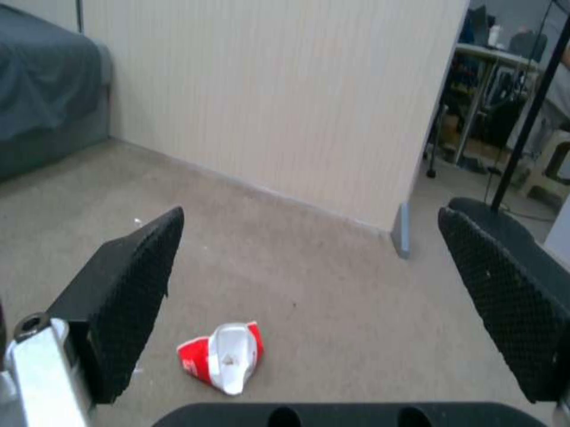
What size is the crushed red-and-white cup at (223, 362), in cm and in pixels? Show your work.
Real size ≈ 13.6 cm
Opposite edges: (195, 376), (262, 344)
Apparent size = √((262 − 195)² + (376 − 344)²) = 74 px
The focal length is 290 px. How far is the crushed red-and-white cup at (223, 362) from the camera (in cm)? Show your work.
Depth = focal length × real size ÷ apparent size = 290 × 13.6 ÷ 74 = 53.3 cm
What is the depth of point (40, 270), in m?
0.633
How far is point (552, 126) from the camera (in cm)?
244.6
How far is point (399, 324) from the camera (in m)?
0.762
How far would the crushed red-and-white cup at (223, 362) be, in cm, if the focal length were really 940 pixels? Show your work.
Depth = focal length × real size ÷ apparent size = 940 × 13.6 ÷ 74 = 172.8 cm
